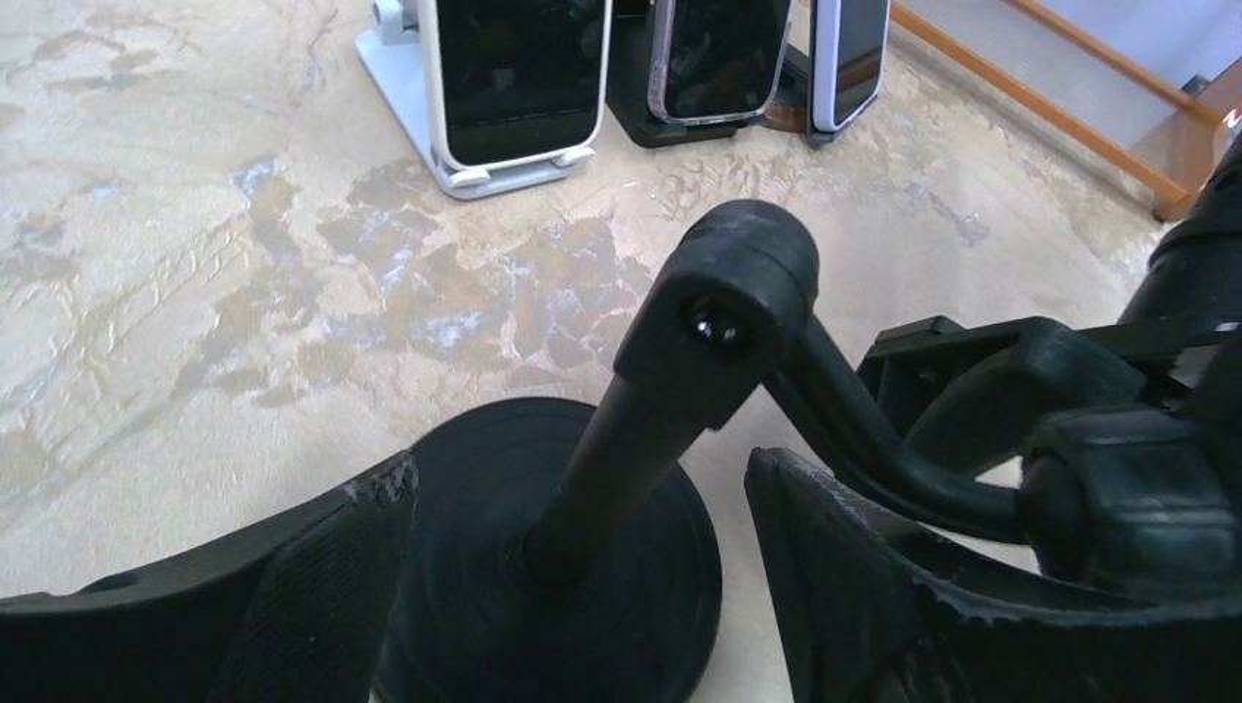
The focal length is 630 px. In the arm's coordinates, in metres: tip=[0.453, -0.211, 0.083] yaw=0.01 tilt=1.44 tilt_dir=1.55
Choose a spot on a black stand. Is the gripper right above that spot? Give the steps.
Black stand: at (558, 607)
Where the gripper would land: (597, 463)
Error right in the image ≈ 0.001 m
Error up in the image ≈ -0.021 m
Image right, in the arm's axes = (cos(yaw), sin(yaw)) = (cos(0.01), sin(0.01)) = (1.000, 0.010)
Image up, in the arm's axes = (-sin(yaw), cos(yaw)) = (-0.010, 1.000)
Move = error right × image right + error up × image up = 0.001 × (1.000, 0.010) + (-0.021) × (-0.010, 1.000) = (0.001, -0.021) m
Goal = tip + move = (0.453, -0.211) + (0.001, -0.021) = (0.454, -0.232) m
Distance to move = √(0.001² + (-0.021)²) = 0.021 m
Lined up (within 0.02 m)? 0.021 ≥ 0.02, so no
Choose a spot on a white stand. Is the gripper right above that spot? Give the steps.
White stand: at (390, 47)
Where the gripper would land: (597, 463)
Error right in the image ≈ -0.096 m
Error up in the image ≈ 0.223 m
Image right, in the arm's axes = (cos(yaw), sin(yaw)) = (cos(0.01), sin(0.01)) = (1.000, 0.010)
Image up, in the arm's axes = (-sin(yaw), cos(yaw)) = (-0.010, 1.000)
Move = error right × image right + error up × image up = -0.096 × (1.000, 0.010) + 0.223 × (-0.010, 1.000) = (-0.098, 0.222) m
Goal = tip + move = (0.453, -0.211) + (-0.098, 0.222) = (0.355, 0.011) m
Distance to move = √((-0.098)² + 0.222²) = 0.243 m
Lined up (within 0.02 m)? 0.243 ≥ 0.02, so no
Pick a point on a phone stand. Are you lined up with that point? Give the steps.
Phone stand: at (649, 131)
Where the gripper would land: (597, 463)
Error right in the image ≈ 0.031 m
Error up in the image ≈ 0.203 m
Image right, in the arm's axes = (cos(yaw), sin(yaw)) = (cos(0.01), sin(0.01)) = (1.000, 0.010)
Image up, in the arm's axes = (-sin(yaw), cos(yaw)) = (-0.010, 1.000)
Move = error right × image right + error up × image up = 0.031 × (1.000, 0.010) + 0.203 × (-0.010, 1.000) = (0.029, 0.203) m
Goal = tip + move = (0.453, -0.211) + (0.029, 0.203) = (0.482, -0.008) m
Distance to move = √(0.029² + 0.203²) = 0.205 m
Lined up (within 0.02 m)? 0.205 ≥ 0.02, so no
